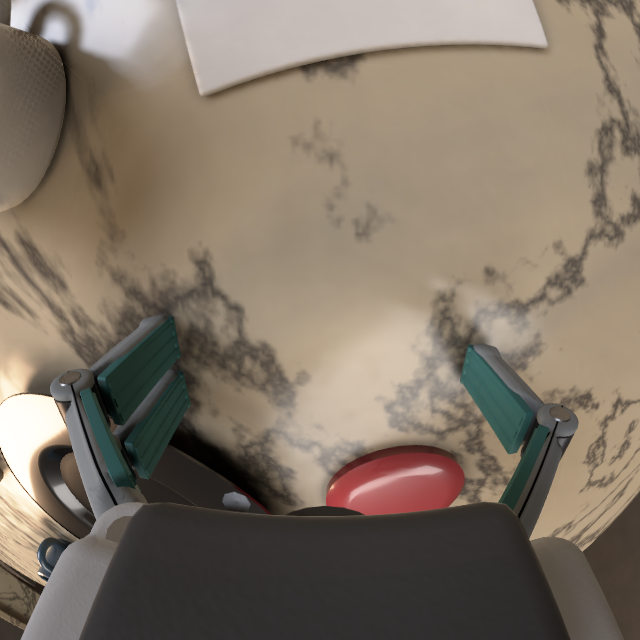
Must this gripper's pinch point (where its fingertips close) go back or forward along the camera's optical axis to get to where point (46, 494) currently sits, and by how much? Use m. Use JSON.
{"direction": "forward", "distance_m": 0.045}

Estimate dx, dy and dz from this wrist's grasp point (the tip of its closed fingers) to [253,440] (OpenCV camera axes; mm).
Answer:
(-34, 41, 21)

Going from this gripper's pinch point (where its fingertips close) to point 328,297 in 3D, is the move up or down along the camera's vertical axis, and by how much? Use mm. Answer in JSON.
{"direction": "up", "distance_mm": 26}

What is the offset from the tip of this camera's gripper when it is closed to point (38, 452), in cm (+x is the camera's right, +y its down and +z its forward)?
(-19.1, 7.1, 1.9)

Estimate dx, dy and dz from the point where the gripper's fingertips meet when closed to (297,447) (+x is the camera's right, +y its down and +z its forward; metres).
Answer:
(-0.012, 0.045, 0.023)

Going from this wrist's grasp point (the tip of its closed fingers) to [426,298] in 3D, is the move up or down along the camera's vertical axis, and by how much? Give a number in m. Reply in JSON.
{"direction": "up", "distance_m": 0.026}

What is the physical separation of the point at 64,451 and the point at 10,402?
4.9cm

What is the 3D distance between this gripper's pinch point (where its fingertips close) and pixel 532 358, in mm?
99

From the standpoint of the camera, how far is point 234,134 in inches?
3.70

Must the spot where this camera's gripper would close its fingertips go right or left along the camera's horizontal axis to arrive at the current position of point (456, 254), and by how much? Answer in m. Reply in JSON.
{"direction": "right", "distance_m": 0.049}

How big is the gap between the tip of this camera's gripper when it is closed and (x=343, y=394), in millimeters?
18

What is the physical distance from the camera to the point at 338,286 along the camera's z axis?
118 mm

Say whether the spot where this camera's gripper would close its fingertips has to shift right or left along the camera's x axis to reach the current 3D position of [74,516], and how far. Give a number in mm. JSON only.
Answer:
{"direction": "left", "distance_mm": 211}

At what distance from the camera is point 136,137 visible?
0.092 meters

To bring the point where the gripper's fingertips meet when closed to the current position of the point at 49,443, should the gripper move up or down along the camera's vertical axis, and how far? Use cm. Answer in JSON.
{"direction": "down", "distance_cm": 5.8}

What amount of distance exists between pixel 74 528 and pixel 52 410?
182 mm

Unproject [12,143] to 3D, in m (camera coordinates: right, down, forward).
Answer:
(-0.102, -0.059, 0.063)

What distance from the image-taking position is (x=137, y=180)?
3.91 inches

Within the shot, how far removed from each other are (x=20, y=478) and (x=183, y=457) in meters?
0.201

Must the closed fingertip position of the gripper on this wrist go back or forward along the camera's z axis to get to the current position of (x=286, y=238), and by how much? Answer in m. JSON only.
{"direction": "back", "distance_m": 0.022}
